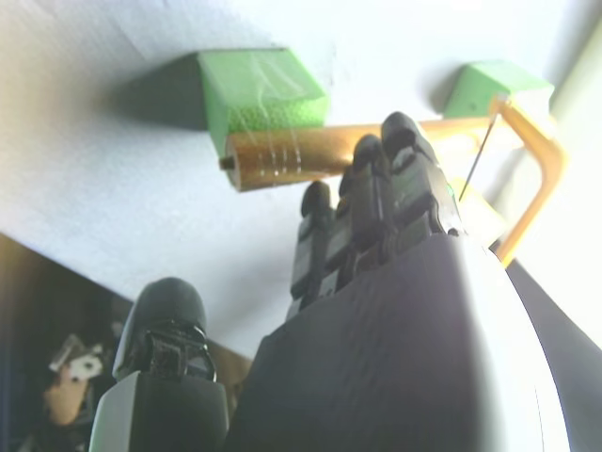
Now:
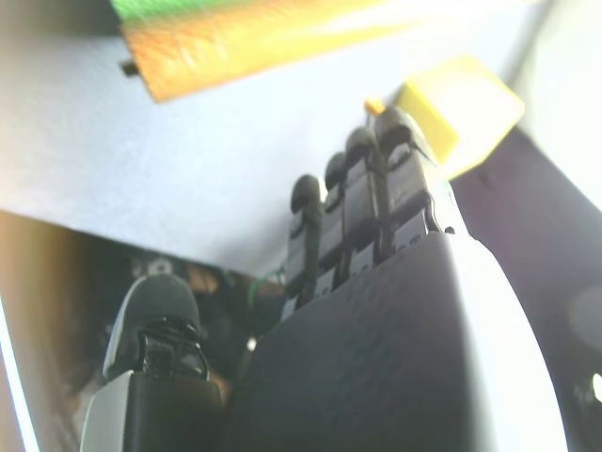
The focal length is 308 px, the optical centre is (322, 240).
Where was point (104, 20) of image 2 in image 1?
[194, 119]
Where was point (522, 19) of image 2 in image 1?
[502, 156]
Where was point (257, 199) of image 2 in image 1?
[264, 274]
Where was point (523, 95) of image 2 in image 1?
[502, 212]
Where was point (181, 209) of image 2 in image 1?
[195, 274]
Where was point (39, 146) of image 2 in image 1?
[100, 203]
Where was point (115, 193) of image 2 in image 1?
[144, 252]
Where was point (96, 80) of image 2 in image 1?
[170, 159]
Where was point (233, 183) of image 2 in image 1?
[248, 256]
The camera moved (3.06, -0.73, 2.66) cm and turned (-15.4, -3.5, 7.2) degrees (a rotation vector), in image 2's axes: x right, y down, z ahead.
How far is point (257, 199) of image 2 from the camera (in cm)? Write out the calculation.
In image 1: (264, 274)
Lens distortion: small
Corrected for the turn = (264, 274) rotated by (15.4, 3.5, -7.2) degrees = (283, 197)
Disparity in x = 283 − 257 = 26 px
Pixels from centre = 283 − 322 = -39 px
Depth = (focal length × move right − pixels from centre × move ahead) ÷ disparity = (308 × 3.06 − (-39) × 2.66) ÷ 26 = (942.48 − (-103.74)) ÷ 26 = 1046.22 ÷ 26 = 40.2 cm
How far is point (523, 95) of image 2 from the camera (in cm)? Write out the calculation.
In image 1: (502, 212)
Lens distortion: small
Corrected for the turn = (502, 212) rotated by (15.4, 3.5, -7.2) degrees = (532, 94)
Disparity in x = 532 − 523 = 9 px, too small to triangulate
Depth by eye ≈ 52.2 cm
